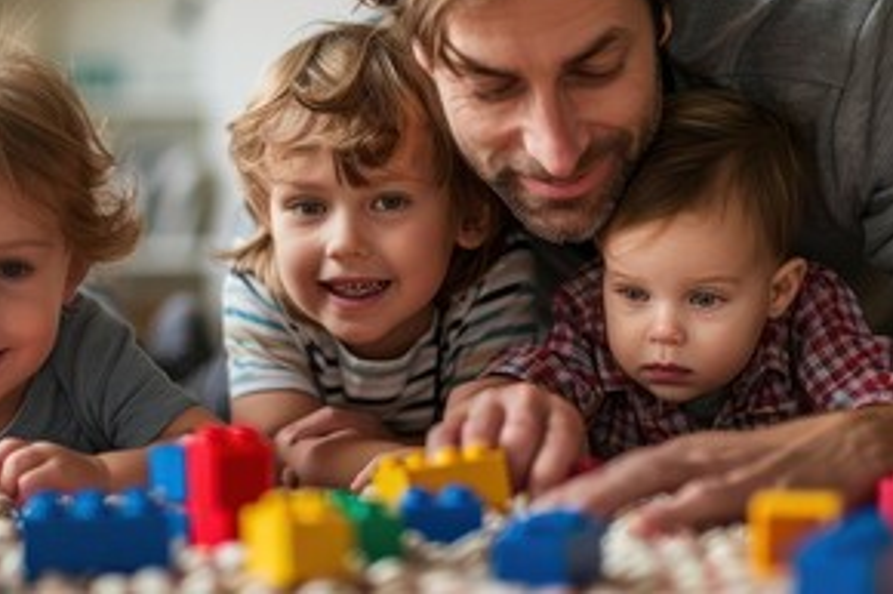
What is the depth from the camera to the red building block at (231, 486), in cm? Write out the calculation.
Opposite edges: (226, 425), (226, 542)
True size across the view: about 7.3 cm
Apparent size = 542 - 425 = 117 px
Focal length: about 2190 px
Depth = focal length * true size / apparent size = 2190 * 7.3 / 117 = 136.6 cm
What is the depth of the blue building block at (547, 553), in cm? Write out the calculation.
Opposite edges: (489, 549), (602, 549)
True size across the view: about 5.9 cm
Apparent size = 602 - 489 = 113 px
Depth = focal length * true size / apparent size = 2190 * 5.9 / 113 = 114.3 cm
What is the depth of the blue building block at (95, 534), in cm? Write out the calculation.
Opposite edges: (20, 536), (173, 529)
True size across the view: about 8.4 cm
Apparent size = sqrt((173 - 20)^2 + (536 - 529)^2) = 153 px
Depth = focal length * true size / apparent size = 2190 * 8.4 / 153 = 120.2 cm
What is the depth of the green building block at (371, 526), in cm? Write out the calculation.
Opposite edges: (342, 490), (378, 560)
True size across the view: about 4.5 cm
Apparent size = sqrt((378 - 342)^2 + (560 - 490)^2) = 79 px
Depth = focal length * true size / apparent size = 2190 * 4.5 / 79 = 124.7 cm
